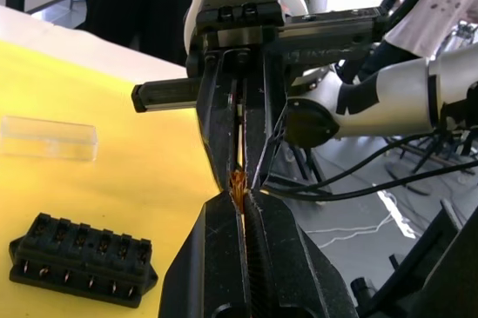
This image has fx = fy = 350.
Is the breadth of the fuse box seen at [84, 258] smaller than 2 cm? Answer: No
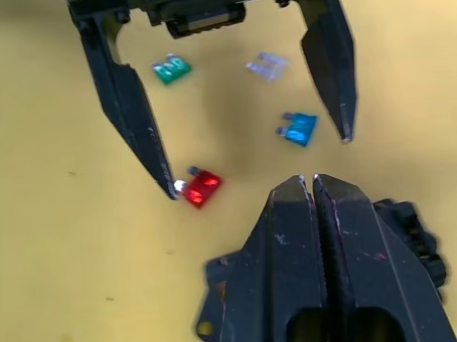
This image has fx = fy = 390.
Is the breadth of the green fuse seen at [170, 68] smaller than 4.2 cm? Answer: Yes
